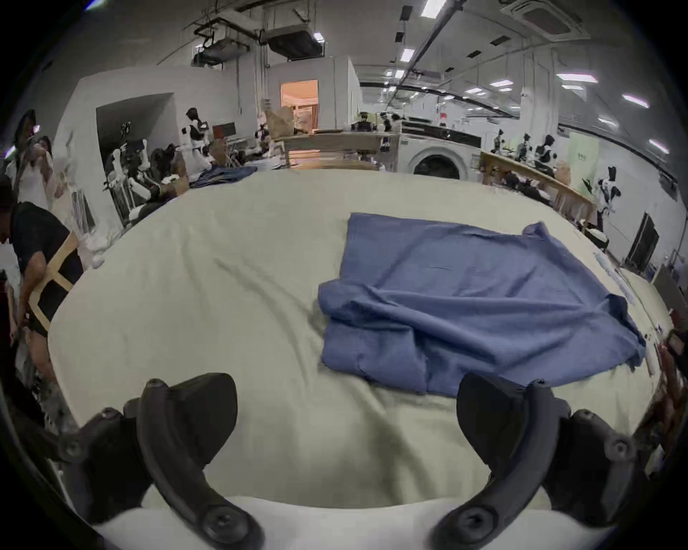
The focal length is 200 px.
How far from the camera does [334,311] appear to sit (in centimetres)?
20.0

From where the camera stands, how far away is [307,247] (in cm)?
32.3

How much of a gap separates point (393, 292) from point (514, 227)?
490mm

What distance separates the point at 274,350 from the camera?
0.186 meters

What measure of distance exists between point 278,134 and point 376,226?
132.9 cm

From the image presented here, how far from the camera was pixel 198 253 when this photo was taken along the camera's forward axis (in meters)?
0.312

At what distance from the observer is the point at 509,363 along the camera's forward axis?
15.0 cm

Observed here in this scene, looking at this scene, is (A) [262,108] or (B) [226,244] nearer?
(B) [226,244]

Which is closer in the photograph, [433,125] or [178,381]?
[178,381]

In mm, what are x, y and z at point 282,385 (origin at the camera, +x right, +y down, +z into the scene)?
(-56, 98, 160)

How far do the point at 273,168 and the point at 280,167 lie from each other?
0.571 ft

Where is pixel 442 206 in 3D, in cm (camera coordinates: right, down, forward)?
(26.8, -19.0, 50.0)

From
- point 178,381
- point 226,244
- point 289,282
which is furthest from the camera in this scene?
point 226,244

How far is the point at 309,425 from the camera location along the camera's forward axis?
0.440 feet

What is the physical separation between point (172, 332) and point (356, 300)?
0.231 metres

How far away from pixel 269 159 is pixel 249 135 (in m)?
2.465

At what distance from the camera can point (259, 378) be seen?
163 millimetres

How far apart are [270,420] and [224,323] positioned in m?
0.123

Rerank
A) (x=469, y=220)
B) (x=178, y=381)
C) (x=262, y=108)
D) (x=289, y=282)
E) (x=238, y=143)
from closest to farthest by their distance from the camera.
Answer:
(x=178, y=381)
(x=289, y=282)
(x=469, y=220)
(x=238, y=143)
(x=262, y=108)

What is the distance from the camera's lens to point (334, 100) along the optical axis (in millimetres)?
4289

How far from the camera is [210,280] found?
26.1cm

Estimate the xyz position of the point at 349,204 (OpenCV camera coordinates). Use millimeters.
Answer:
(11, -171, 473)

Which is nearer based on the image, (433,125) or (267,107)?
(433,125)
